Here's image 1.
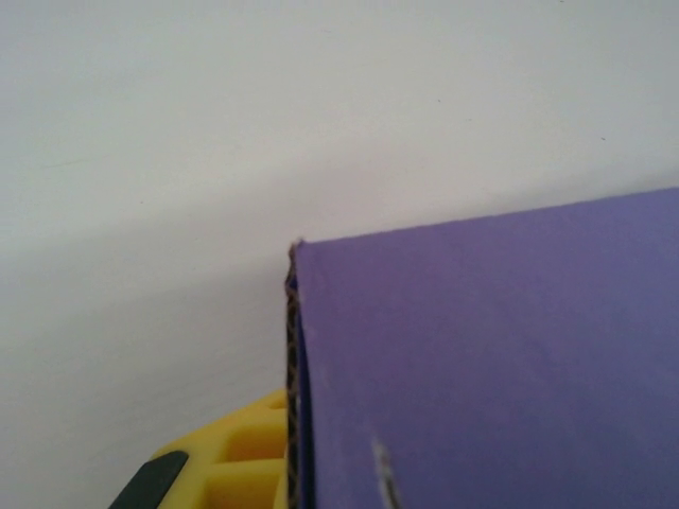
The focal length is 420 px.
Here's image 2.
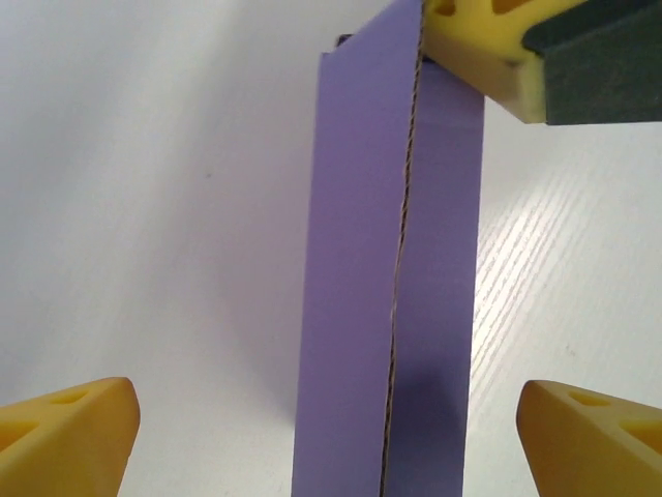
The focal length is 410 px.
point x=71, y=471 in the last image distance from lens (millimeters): 71
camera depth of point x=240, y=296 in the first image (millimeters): 150
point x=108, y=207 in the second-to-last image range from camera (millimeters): 171
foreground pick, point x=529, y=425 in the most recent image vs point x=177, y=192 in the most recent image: point x=529, y=425 in the most recent image
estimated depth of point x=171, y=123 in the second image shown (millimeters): 208
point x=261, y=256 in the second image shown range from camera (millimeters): 209
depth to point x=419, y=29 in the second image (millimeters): 85
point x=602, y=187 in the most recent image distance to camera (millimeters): 225
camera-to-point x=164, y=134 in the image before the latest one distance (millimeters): 196
